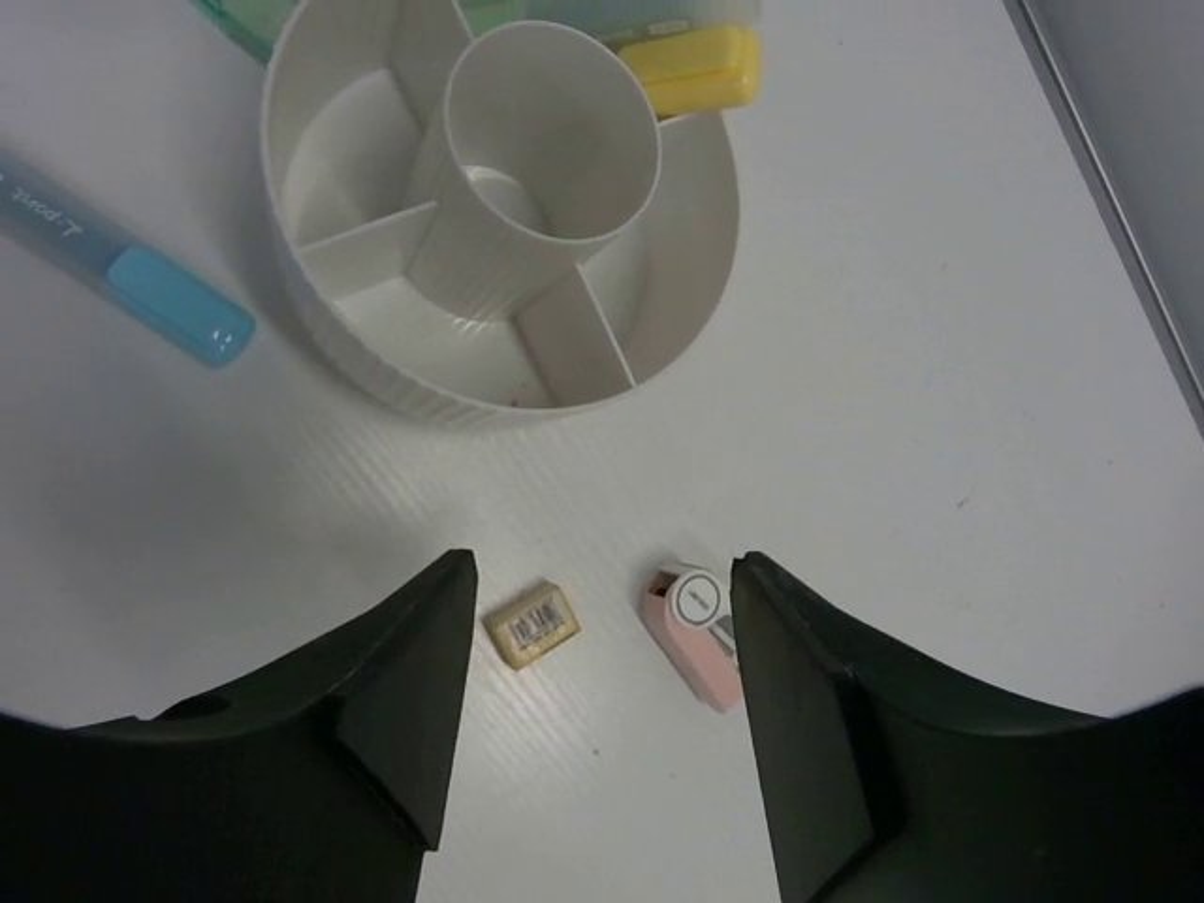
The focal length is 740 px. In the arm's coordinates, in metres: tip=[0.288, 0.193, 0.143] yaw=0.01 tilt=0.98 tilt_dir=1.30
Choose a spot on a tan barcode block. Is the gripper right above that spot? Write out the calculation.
Tan barcode block: pixel (537, 621)
Going straight down, the gripper lands at: (450, 542)
Offset right in the picture ≈ 0.033 m
Offset up in the picture ≈ -0.031 m
Picture right, in the arm's axes = (cos(yaw), sin(yaw)) = (cos(0.01), sin(0.01)) = (1.000, 0.010)
Picture up, in the arm's axes = (-sin(yaw), cos(yaw)) = (-0.010, 1.000)
Move = offset right × picture right + offset up × picture up = 0.033 × (1.000, 0.010) + (-0.031) × (-0.010, 1.000) = (0.033, -0.031) m
Goal = tip + move = (0.288, 0.193) + (0.033, -0.031) = (0.321, 0.162) m
Distance to move = √(0.033² + (-0.031)²) = 0.045 m
Lined up (within 0.02 m)? 0.045 ≥ 0.02, so no
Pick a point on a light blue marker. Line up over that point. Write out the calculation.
Light blue marker: pixel (153, 286)
Going straight down, the gripper lands at: (450, 542)
Offset right in the picture ≈ -0.104 m
Offset up in the picture ≈ 0.088 m
Picture right, in the arm's axes = (cos(yaw), sin(yaw)) = (cos(0.01), sin(0.01)) = (1.000, 0.010)
Picture up, in the arm's axes = (-sin(yaw), cos(yaw)) = (-0.010, 1.000)
Move = offset right × picture right + offset up × picture up = -0.104 × (1.000, 0.010) + 0.088 × (-0.010, 1.000) = (-0.105, 0.087) m
Goal = tip + move = (0.288, 0.193) + (-0.105, 0.087) = (0.183, 0.280) m
Distance to move = √((-0.105)² + 0.087²) = 0.136 m
Lined up already (within 0.02 m)? 0.136 ≥ 0.02, so no
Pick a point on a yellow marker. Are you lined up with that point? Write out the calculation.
Yellow marker: pixel (697, 70)
Going straight down, the gripper lands at: (450, 542)
Offset right in the picture ≈ 0.052 m
Offset up in the picture ≈ 0.148 m
Picture right, in the arm's axes = (cos(yaw), sin(yaw)) = (cos(0.01), sin(0.01)) = (1.000, 0.010)
Picture up, in the arm's axes = (-sin(yaw), cos(yaw)) = (-0.010, 1.000)
Move = offset right × picture right + offset up × picture up = 0.052 × (1.000, 0.010) + 0.148 × (-0.010, 1.000) = (0.051, 0.149) m
Goal = tip + move = (0.288, 0.193) + (0.051, 0.149) = (0.339, 0.342) m
Distance to move = √(0.051² + 0.149²) = 0.157 m
Lined up (within 0.02 m)? 0.157 ≥ 0.02, so no
